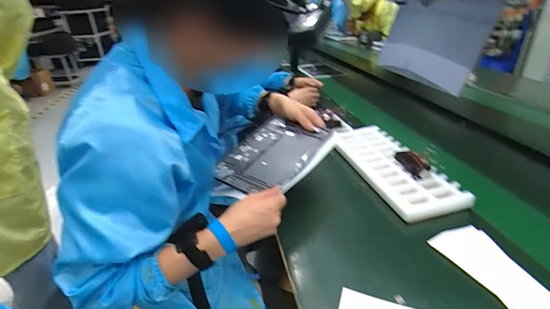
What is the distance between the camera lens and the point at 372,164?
72.2 cm

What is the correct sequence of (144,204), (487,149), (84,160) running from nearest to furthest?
(84,160) → (144,204) → (487,149)

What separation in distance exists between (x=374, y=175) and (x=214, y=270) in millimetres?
410

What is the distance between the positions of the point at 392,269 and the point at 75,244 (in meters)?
0.475

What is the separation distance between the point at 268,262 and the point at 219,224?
0.644m

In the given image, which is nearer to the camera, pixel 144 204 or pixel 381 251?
pixel 144 204

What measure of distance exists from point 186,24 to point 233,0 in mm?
205

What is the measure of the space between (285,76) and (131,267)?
108.8cm

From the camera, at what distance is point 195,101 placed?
54.3 centimetres

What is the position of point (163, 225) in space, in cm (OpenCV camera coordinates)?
(-17.0, 10.8, 46.2)

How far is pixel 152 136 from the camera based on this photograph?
1.455 ft

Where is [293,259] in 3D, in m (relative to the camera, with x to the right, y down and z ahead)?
(0.032, 0.181, 0.526)

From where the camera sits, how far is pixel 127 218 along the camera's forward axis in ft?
1.401

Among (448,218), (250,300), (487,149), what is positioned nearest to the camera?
(448,218)

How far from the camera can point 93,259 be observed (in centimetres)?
41.5

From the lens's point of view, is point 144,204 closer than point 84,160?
No

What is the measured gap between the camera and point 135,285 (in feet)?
1.444

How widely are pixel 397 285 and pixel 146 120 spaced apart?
1.489 feet

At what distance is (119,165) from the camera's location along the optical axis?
0.404 meters

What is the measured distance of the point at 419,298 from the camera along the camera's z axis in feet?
1.462

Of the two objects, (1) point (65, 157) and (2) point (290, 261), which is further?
(2) point (290, 261)

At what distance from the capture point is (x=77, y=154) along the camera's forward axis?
1.316 feet

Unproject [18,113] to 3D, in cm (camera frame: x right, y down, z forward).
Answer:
(-61.3, -9.8, 72.8)
